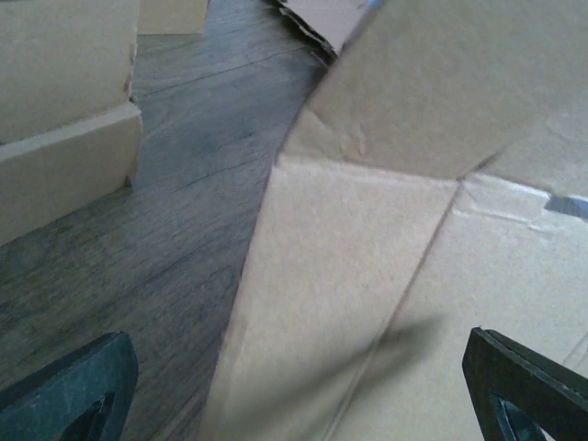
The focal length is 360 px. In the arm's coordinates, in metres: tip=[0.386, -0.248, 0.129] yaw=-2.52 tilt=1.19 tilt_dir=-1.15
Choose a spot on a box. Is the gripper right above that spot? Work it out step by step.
Box: at (172, 16)
Going straight down, the gripper lands at: (199, 434)
Error right in the picture ≈ -0.092 m
Error up in the picture ≈ 0.339 m
Picture right, in the arm's axes = (cos(yaw), sin(yaw)) = (cos(-2.52), sin(-2.52)) = (-0.813, -0.582)
Picture up, in the arm's axes = (-sin(yaw), cos(yaw)) = (0.582, -0.813)
Move = error right · picture right + error up · picture up = -0.092 · (-0.813, -0.582) + 0.339 · (0.582, -0.813) = (0.272, -0.222) m
New position = tip + move = (0.386, -0.248) + (0.272, -0.222) = (0.658, -0.470) m
Distance to move = √(0.272² + (-0.222)²) = 0.351 m
Lined up (within 0.02 m)? 0.351 ≥ 0.02, so no
